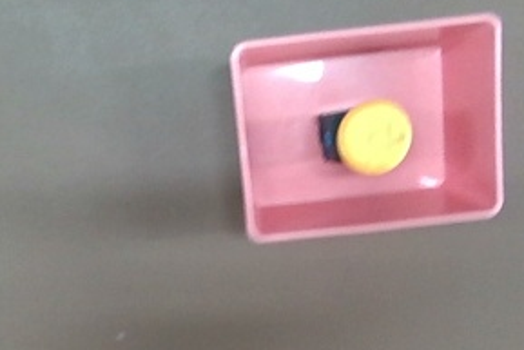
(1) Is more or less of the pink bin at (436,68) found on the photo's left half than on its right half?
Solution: less
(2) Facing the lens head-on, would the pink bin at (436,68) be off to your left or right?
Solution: left
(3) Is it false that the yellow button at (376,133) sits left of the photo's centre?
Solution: yes
